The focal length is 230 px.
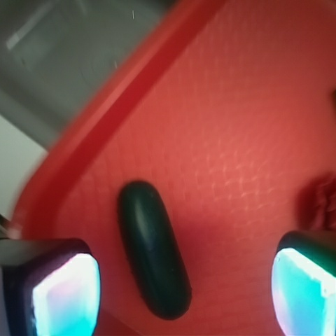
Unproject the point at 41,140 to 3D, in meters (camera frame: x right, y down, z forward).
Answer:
(-0.073, -0.016, 0.134)

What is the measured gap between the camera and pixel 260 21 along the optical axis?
0.15m

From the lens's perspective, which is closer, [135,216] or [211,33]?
[135,216]

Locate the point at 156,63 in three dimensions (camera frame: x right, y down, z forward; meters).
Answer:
(-0.007, -0.061, 0.134)

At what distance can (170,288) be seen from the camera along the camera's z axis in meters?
0.11

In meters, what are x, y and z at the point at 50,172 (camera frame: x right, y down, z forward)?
(-0.058, 0.002, 0.115)

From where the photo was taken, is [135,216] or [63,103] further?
[63,103]

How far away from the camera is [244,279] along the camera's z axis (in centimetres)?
12.8

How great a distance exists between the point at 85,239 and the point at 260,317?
0.360 feet

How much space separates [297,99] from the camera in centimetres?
14.5

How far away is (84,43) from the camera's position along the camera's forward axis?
0.18 metres

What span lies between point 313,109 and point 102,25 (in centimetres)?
17.5

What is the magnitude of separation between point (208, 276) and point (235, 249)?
0.02 metres

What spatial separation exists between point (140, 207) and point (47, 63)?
0.14 metres

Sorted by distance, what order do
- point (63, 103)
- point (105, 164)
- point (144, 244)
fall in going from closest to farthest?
1. point (144, 244)
2. point (105, 164)
3. point (63, 103)

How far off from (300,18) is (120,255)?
0.20m

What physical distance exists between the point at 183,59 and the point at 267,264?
135 mm

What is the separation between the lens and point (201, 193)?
13.4 centimetres

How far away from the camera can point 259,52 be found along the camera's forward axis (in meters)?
0.15

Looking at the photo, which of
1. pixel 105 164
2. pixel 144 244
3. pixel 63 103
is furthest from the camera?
pixel 63 103

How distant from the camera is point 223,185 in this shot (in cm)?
13.5

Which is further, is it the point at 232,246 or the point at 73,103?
the point at 73,103

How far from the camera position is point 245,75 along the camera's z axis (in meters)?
0.15
